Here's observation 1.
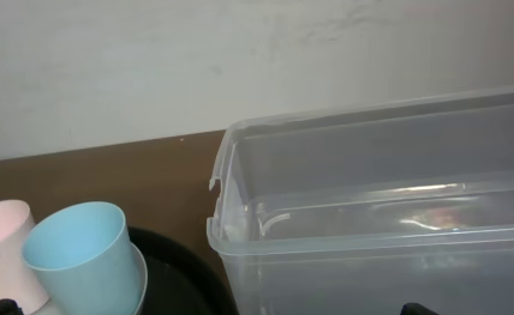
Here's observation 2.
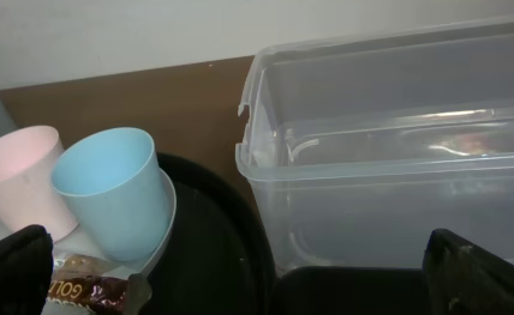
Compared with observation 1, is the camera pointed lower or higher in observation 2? lower
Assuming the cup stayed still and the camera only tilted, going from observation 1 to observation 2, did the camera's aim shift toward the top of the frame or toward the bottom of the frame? toward the bottom of the frame
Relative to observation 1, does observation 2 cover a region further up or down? down
